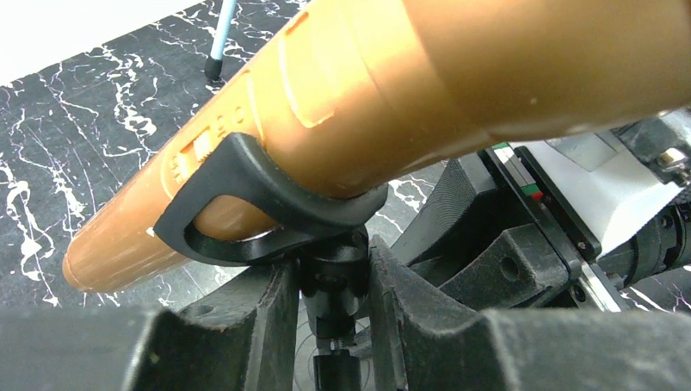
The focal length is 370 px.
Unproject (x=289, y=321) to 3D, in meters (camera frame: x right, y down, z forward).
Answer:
(-0.014, 0.033, 0.096)

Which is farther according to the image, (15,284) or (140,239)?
(15,284)

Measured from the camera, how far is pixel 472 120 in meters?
0.063

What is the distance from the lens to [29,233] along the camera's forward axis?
32.3 centimetres

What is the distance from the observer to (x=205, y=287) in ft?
0.984

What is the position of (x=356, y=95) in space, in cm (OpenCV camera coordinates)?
(0.2, -1.8, 6.7)

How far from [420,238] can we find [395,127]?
10.0 centimetres

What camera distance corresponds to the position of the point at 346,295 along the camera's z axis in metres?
0.126

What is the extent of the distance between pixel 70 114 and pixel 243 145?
17.73 inches

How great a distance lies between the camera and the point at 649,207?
0.111 m

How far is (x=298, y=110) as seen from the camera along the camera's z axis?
7.4cm

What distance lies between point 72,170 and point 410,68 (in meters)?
0.417

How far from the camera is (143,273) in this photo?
0.121 meters

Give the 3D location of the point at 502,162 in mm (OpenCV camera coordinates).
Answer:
(58, -12, 138)

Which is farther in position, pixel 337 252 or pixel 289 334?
pixel 337 252

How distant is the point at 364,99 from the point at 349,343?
0.106m

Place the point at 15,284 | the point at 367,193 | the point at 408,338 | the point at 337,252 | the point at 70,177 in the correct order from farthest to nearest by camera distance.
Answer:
the point at 70,177 > the point at 15,284 > the point at 337,252 > the point at 367,193 > the point at 408,338

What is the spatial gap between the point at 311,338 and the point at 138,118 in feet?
1.019

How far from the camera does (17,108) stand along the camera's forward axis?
16.38 inches

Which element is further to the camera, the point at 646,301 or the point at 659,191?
the point at 646,301

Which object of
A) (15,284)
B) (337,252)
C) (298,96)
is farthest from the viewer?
(15,284)

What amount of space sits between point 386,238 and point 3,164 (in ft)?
1.283

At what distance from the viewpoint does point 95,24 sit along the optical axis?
0.486m
